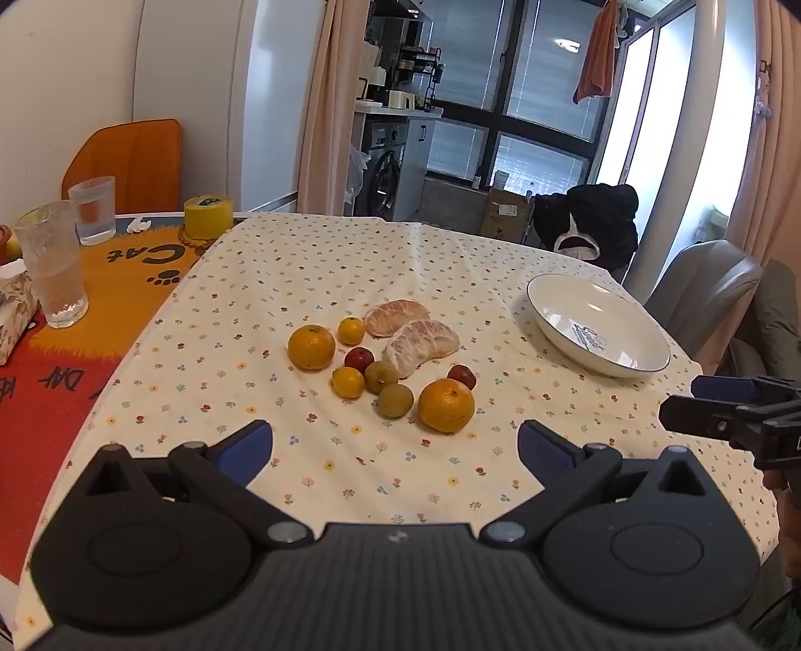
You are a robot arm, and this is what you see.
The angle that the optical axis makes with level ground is 34 degrees.
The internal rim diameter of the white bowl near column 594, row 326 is 19.2 cm.
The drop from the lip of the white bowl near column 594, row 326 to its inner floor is 3.3 cm.
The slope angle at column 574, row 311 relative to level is 19 degrees.
